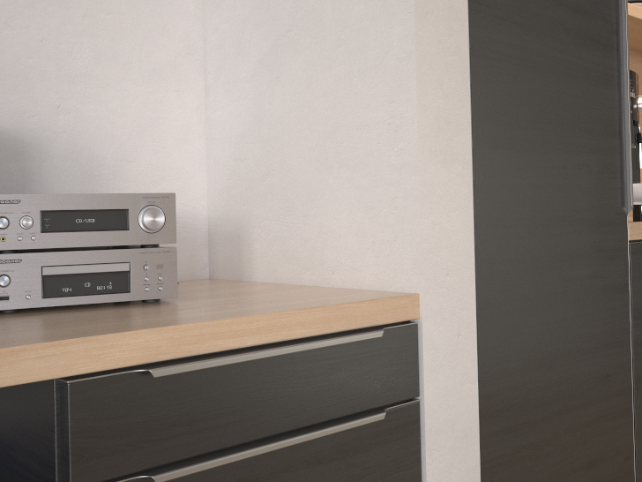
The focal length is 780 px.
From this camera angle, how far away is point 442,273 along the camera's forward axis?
134cm

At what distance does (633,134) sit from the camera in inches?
84.8

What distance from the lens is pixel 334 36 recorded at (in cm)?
142

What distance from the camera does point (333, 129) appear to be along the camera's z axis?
1433 mm

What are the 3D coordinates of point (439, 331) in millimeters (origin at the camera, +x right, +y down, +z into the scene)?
(200, 152, 1334)

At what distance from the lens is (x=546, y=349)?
157 cm

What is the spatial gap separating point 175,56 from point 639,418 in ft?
4.39

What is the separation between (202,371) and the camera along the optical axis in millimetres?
1005

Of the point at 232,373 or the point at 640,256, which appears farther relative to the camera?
the point at 640,256

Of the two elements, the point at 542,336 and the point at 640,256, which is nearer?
the point at 542,336

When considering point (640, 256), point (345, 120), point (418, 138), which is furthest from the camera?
point (640, 256)

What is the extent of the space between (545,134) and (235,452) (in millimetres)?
920

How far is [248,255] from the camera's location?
5.35 feet

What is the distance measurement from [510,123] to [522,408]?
0.54 meters

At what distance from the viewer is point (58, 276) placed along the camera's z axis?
1157 mm

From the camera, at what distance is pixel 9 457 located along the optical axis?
3.25ft

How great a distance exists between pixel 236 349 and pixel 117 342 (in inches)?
7.7

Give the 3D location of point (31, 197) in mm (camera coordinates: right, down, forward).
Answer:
(-427, -64, 1137)

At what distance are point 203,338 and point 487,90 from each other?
0.74m

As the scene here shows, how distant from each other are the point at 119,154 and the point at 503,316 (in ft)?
2.69

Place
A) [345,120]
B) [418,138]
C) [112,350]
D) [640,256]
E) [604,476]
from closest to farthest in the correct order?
[112,350] < [418,138] < [345,120] < [604,476] < [640,256]

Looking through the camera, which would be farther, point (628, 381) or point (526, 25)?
point (628, 381)

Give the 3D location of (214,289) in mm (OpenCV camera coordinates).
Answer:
(-197, 91, 1451)
